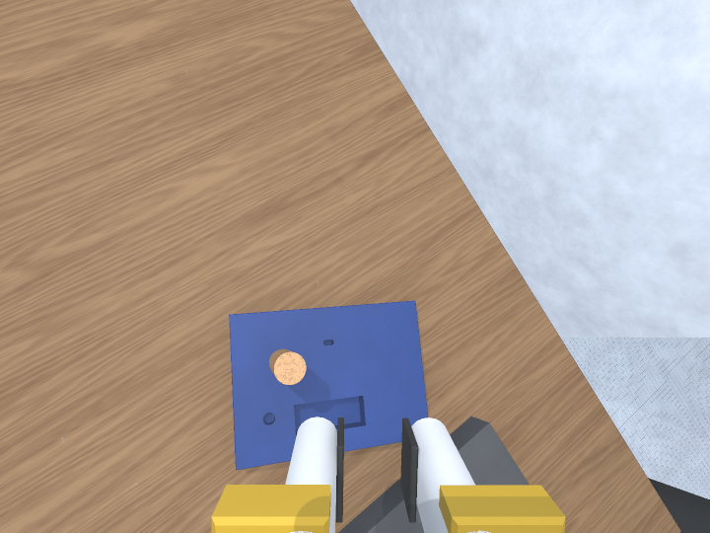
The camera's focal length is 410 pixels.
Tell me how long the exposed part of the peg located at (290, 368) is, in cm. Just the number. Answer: 5.3
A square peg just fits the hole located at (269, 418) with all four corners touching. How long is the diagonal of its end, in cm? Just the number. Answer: 0.8
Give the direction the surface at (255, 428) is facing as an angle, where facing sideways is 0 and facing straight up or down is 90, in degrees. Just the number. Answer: 90
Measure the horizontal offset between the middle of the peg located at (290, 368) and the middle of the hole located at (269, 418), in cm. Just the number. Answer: 3.7
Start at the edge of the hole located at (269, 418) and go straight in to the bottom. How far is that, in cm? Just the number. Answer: 0.6
